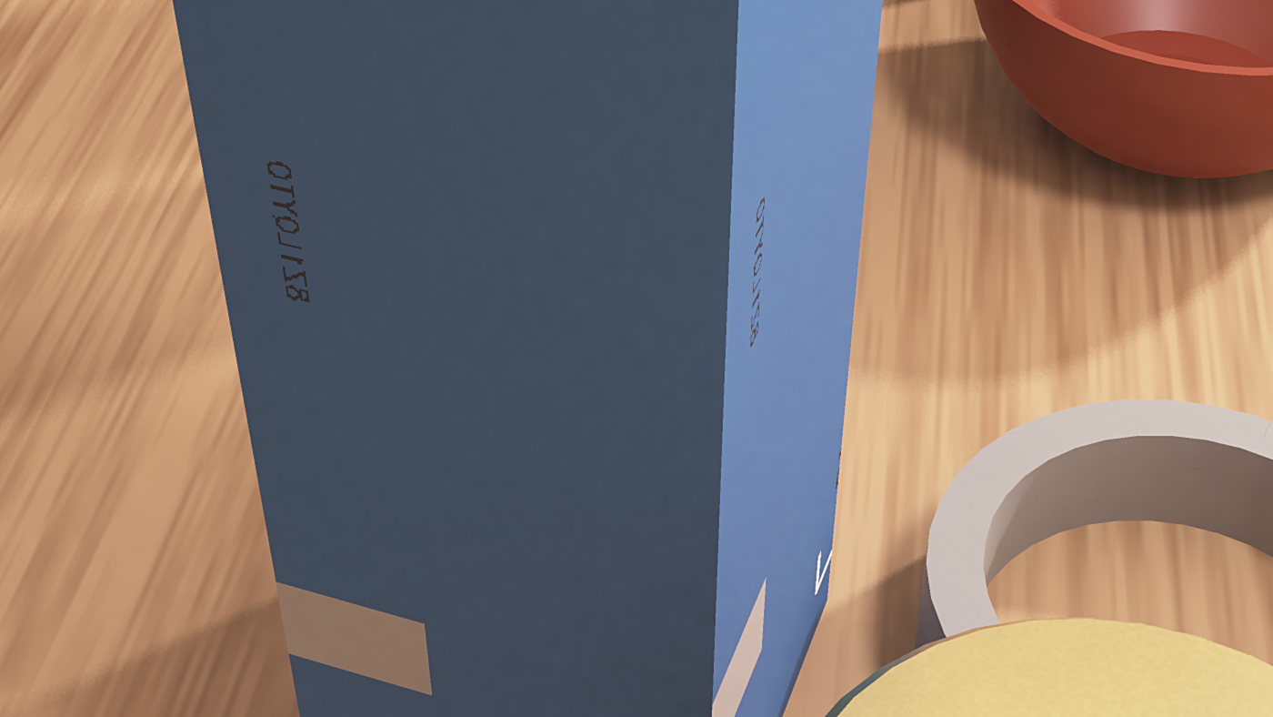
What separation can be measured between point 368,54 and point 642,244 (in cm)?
4.1

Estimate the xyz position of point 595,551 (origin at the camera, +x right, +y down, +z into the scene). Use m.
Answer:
(-0.006, 0.028, 0.291)

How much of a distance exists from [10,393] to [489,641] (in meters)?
0.175

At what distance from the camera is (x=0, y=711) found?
377mm

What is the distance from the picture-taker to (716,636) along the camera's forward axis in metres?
0.296

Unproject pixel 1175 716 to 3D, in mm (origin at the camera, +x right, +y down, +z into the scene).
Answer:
(65, 43, 245)

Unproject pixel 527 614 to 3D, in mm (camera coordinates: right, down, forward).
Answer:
(-16, 39, 306)

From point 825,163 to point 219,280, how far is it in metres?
0.217

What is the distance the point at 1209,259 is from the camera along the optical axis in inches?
18.73

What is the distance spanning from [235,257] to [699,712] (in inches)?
3.84

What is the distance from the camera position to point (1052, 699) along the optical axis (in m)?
0.247

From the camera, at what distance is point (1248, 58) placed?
530 mm

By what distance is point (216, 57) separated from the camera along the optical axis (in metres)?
0.255

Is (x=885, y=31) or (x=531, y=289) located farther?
(x=885, y=31)

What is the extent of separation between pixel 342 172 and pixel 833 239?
3.37 inches

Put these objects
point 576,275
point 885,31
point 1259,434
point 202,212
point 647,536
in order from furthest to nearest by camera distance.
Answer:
point 885,31 > point 202,212 > point 1259,434 > point 647,536 > point 576,275

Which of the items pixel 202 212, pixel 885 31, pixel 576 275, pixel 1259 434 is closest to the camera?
pixel 576 275

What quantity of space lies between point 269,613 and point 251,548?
0.060 feet

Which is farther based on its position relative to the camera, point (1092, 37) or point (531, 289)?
point (1092, 37)

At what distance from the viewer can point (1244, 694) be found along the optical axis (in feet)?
0.813

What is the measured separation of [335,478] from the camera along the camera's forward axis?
301 mm

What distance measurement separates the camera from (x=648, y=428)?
27.1cm

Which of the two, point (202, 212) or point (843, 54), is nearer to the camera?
point (843, 54)
